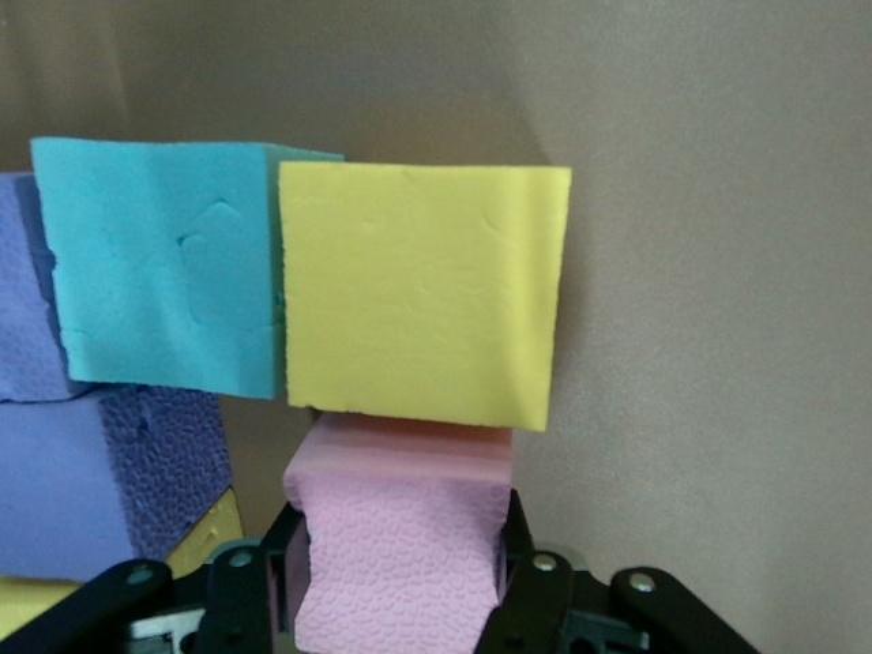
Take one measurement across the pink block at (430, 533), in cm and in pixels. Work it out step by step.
Actual size ≈ 5.3 cm
Opposite edges: (294, 533), (504, 533)
Size in pixels = 504 − 294 = 210 px
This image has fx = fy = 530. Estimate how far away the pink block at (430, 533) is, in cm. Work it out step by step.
Distance = focal length × actual size / size in pixels = 530 × 5.3 / 210 = 13.4 cm
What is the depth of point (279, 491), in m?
0.209
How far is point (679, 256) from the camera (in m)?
0.164
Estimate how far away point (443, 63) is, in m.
0.158
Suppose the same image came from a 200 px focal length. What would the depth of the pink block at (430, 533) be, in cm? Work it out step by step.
Distance = focal length × actual size / size in pixels = 200 × 5.3 / 210 = 5.0 cm
